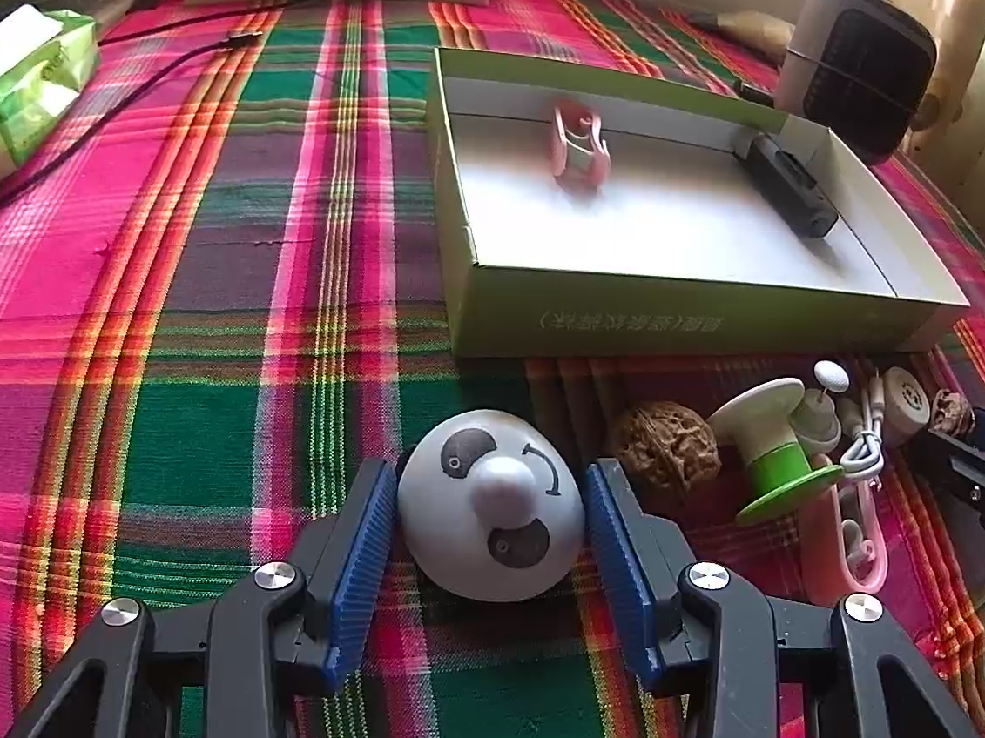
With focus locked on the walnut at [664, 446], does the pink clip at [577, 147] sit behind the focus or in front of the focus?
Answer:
behind the focus
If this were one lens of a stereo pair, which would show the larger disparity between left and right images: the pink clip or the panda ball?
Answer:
the panda ball
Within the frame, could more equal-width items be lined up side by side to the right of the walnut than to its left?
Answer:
no
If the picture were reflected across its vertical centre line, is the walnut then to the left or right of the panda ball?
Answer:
left
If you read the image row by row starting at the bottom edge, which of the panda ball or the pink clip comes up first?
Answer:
the panda ball
